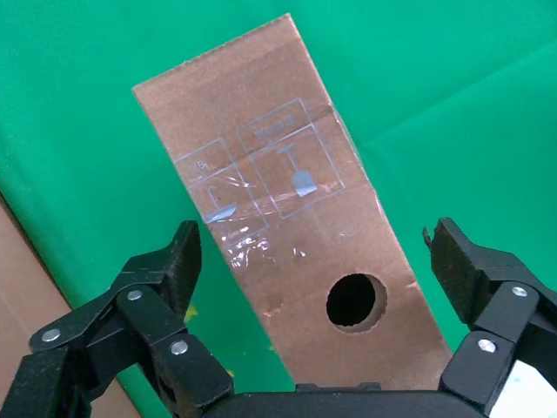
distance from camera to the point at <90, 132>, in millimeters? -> 312
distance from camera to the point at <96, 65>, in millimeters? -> 304
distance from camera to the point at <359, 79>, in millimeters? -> 320
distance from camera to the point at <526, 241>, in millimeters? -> 361
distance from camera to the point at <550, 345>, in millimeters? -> 98
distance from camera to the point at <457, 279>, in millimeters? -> 133
